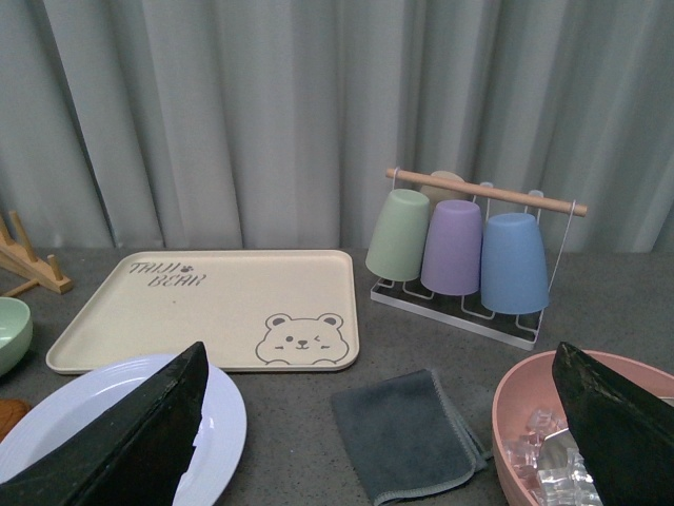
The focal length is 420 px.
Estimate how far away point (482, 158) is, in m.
0.722
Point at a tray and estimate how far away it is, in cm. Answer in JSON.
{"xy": [275, 310], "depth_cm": 60.4}
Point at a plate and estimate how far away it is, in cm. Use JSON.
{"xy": [53, 422], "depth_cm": 39.9}
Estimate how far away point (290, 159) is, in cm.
66.8
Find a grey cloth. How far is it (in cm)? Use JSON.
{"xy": [411, 445], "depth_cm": 40.5}
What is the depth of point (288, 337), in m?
0.551
